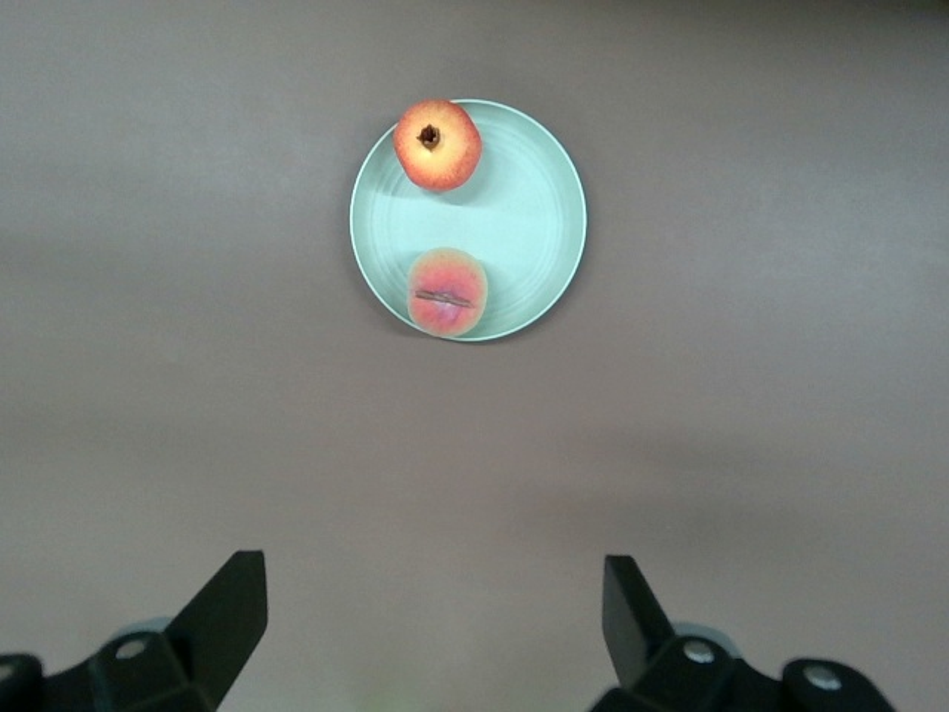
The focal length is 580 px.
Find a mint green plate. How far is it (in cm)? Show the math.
Location: (515, 215)
Edge pixels: (359, 268), (579, 178)
Size in the image = √((579 − 359)² + (268 − 178)²) = 238 px
Real size ≈ 22.6 cm
Depth = focal length × real size / size in the image = 580 × 22.6 / 238 = 55.1 cm
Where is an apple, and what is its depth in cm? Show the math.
Location: (436, 137)
Edge pixels: (414, 104), (461, 185)
Size in the image = √((461 − 414)² + (185 − 104)²) = 94 px
Real size ≈ 7.6 cm
Depth = focal length × real size / size in the image = 580 × 7.6 / 94 = 46.9 cm
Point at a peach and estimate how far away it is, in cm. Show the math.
Location: (447, 278)
Edge pixels: (447, 248), (447, 337)
Size in the image = 337 − 248 = 89 px
Real size ≈ 8.3 cm
Depth = focal length × real size / size in the image = 580 × 8.3 / 89 = 54.1 cm
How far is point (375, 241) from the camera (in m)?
0.561
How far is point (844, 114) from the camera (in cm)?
55.3
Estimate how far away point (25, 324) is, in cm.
58.9
